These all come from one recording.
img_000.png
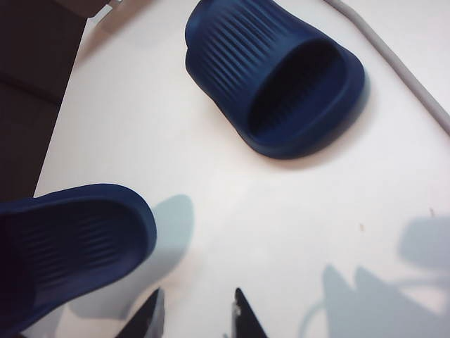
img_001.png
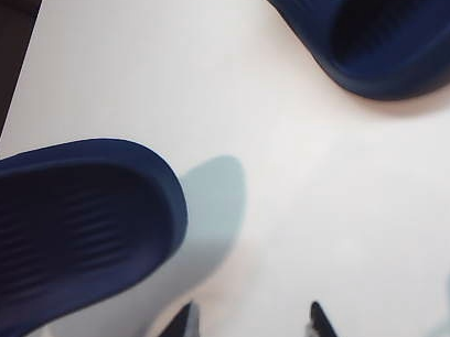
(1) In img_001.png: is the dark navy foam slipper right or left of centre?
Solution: left
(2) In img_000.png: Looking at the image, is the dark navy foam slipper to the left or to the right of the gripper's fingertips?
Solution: left
